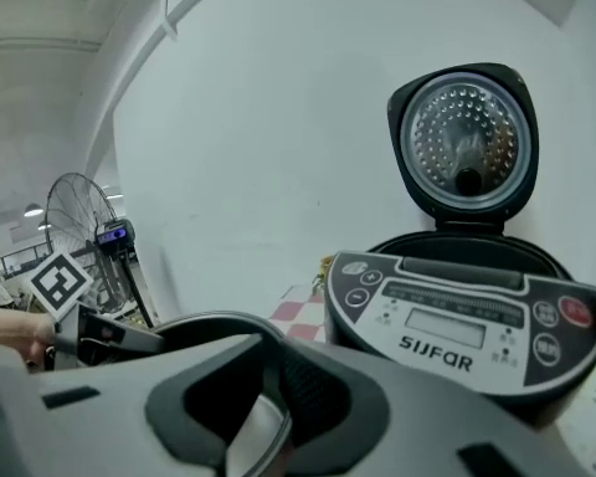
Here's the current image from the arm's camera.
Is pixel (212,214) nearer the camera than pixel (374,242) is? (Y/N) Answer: N
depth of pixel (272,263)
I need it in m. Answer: roughly 0.636 meters
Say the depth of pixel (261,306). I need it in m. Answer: roughly 0.714 meters
